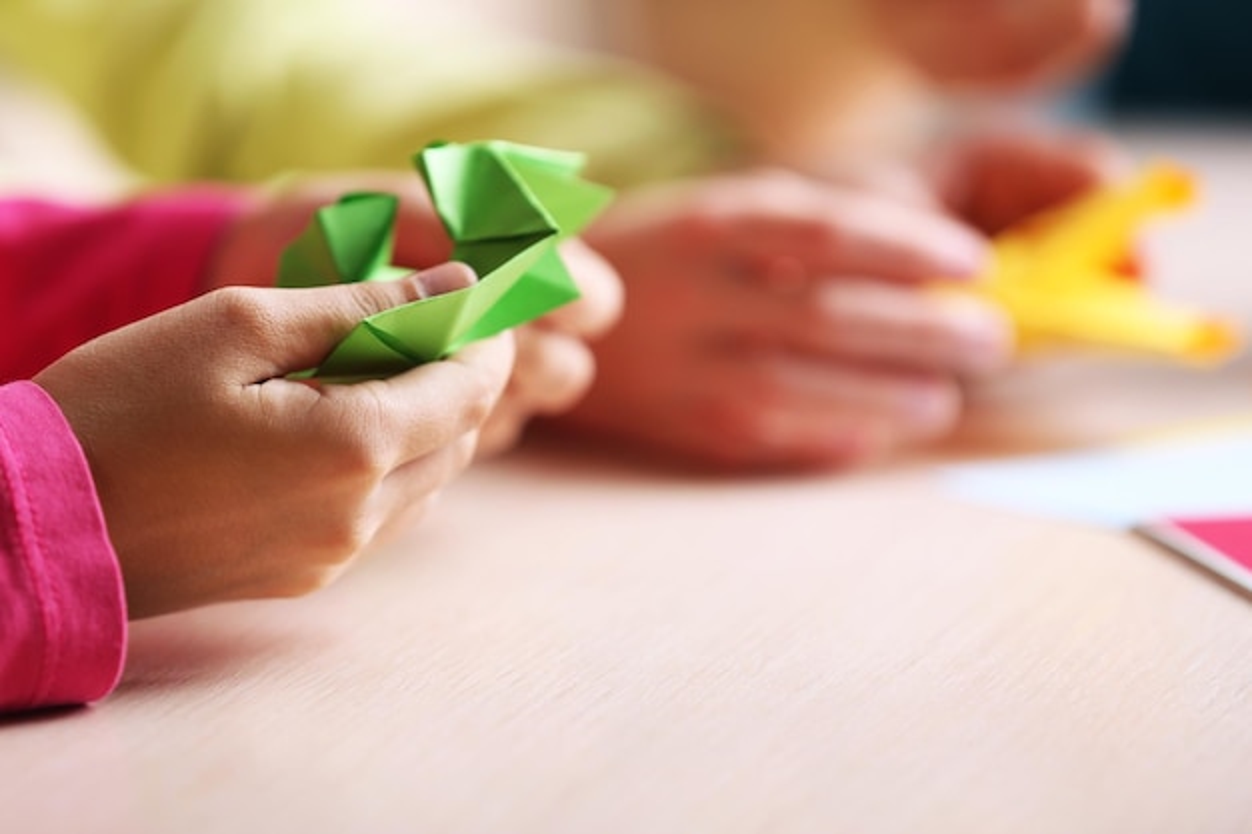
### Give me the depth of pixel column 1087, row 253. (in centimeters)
79.4 centimeters

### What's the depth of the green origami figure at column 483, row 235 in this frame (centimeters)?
54.3 centimeters

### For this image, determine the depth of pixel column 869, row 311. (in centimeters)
73.0 centimeters

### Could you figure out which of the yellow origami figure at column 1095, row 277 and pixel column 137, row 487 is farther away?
the yellow origami figure at column 1095, row 277

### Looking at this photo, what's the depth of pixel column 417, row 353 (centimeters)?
52.9 centimeters

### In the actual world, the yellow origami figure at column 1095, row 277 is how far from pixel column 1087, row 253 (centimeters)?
0.9 centimeters

